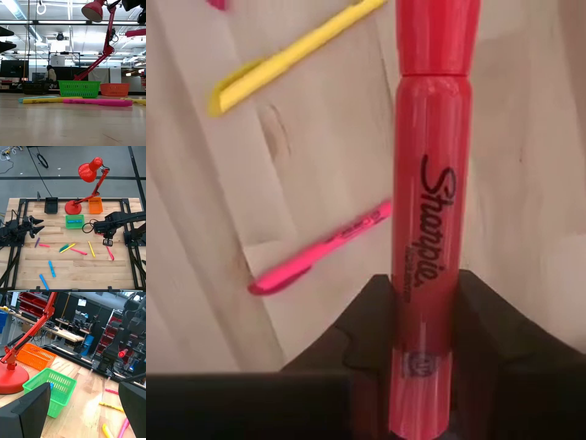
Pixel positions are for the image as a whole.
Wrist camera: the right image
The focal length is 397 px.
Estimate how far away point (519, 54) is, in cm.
25.6
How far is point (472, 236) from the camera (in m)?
0.305
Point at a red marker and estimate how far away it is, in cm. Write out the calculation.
Location: (426, 233)
Edge pixels: (391, 218), (461, 220)
Size in pixels = √((461 - 391)² + (220 - 218)²) = 70 px
Real size ≈ 1.5 cm
Distance from the camera = focal length · real size / size in pixels = 397 · 1.5 / 70 = 8.5 cm
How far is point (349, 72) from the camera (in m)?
0.262
